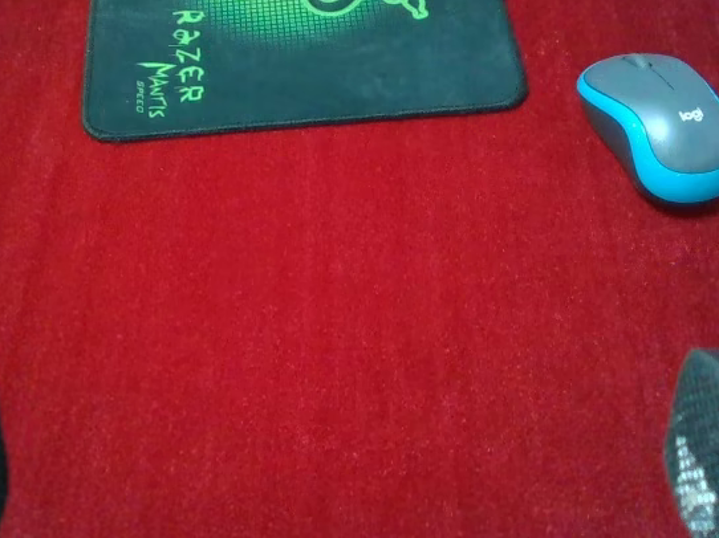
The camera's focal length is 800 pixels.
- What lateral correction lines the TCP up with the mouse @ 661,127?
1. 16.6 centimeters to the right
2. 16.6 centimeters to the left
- 1.
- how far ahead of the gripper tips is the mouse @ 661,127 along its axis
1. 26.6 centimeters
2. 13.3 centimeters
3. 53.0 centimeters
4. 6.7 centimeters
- 1.
